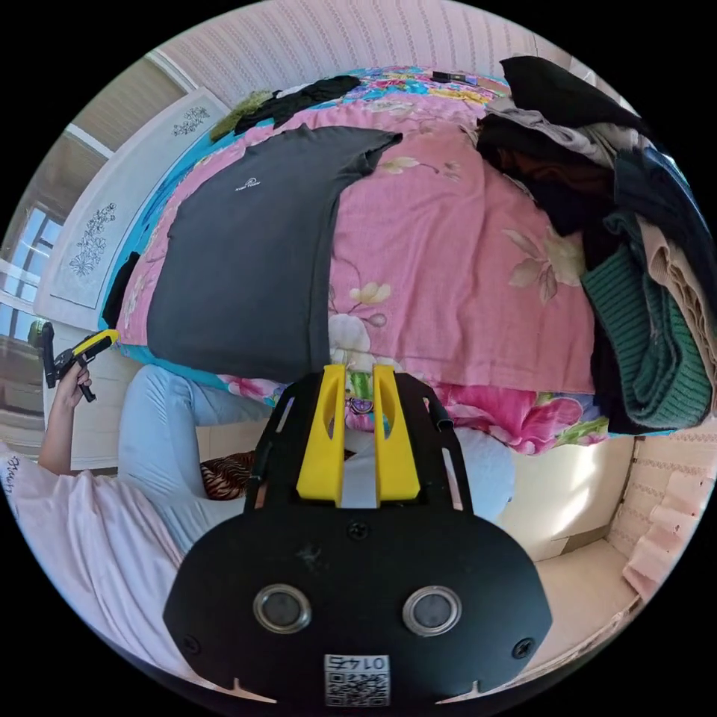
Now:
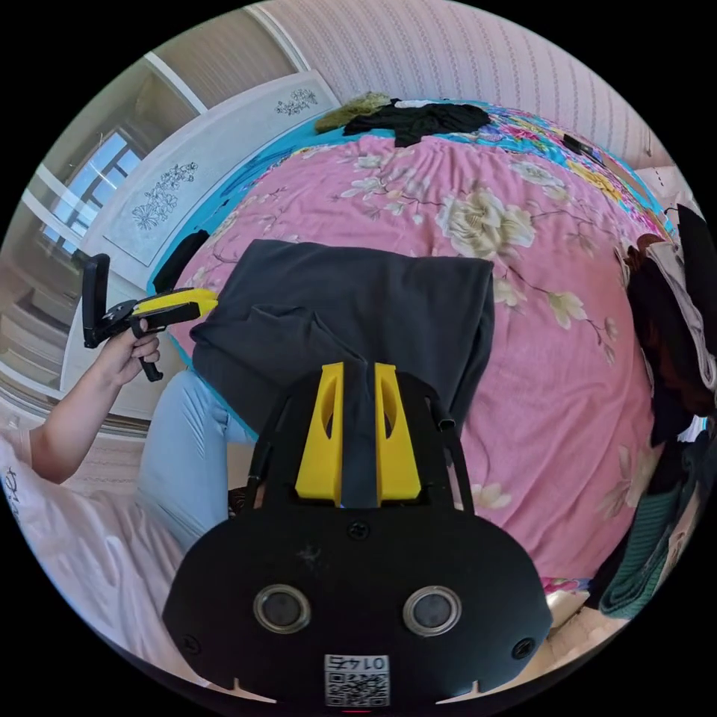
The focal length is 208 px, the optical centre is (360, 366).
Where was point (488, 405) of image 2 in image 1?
[345, 240]
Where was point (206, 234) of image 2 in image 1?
[137, 255]
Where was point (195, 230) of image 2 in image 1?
[126, 259]
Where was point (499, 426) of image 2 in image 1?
[358, 248]
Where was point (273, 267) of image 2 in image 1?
[191, 241]
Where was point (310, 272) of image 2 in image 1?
[216, 230]
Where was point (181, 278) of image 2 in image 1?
[125, 296]
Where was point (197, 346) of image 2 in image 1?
[146, 328]
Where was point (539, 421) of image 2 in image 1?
[394, 234]
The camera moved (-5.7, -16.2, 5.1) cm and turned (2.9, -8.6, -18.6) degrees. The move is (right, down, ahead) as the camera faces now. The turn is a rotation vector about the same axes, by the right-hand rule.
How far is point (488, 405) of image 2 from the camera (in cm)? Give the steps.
Same point in image 1: (345, 240)
Lens distortion: too large to triangulate
Depth ≈ 16.9 cm
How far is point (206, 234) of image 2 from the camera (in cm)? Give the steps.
Same point in image 1: (137, 255)
Lens distortion: too large to triangulate
Depth ≈ 49.6 cm
